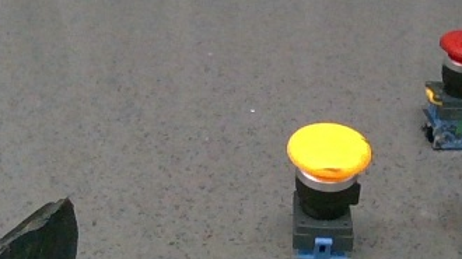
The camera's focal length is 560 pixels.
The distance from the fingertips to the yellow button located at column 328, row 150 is 15.9 centimetres.
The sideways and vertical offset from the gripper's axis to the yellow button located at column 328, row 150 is 2.9 centimetres to the right and 8.2 centimetres down.
